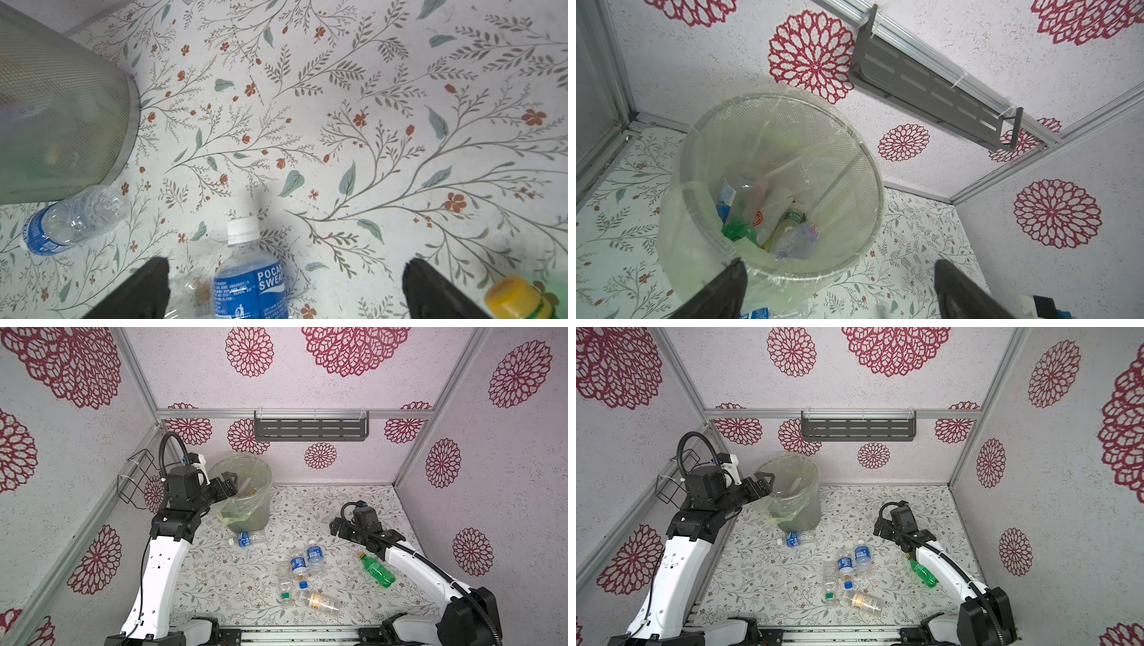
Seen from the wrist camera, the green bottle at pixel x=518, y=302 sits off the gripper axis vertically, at 72 millimeters down.
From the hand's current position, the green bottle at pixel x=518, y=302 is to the right.
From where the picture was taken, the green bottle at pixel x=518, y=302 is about 157 millimeters away.
